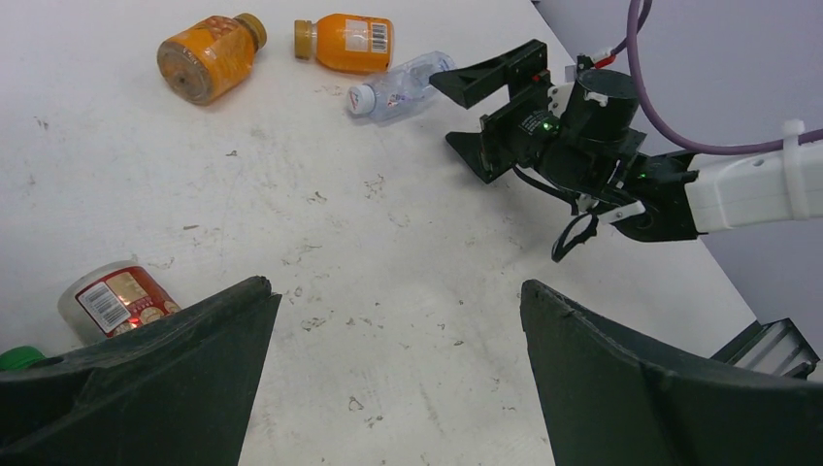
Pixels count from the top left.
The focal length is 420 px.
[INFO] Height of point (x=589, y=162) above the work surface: 16 cm.
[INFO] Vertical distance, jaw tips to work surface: 24 cm.
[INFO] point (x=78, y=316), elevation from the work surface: 4 cm.
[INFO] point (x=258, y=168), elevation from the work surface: 0 cm.
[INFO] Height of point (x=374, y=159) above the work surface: 0 cm.
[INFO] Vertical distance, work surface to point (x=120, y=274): 5 cm.
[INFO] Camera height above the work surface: 37 cm.
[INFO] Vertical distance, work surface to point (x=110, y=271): 5 cm.
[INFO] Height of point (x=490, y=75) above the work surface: 13 cm.
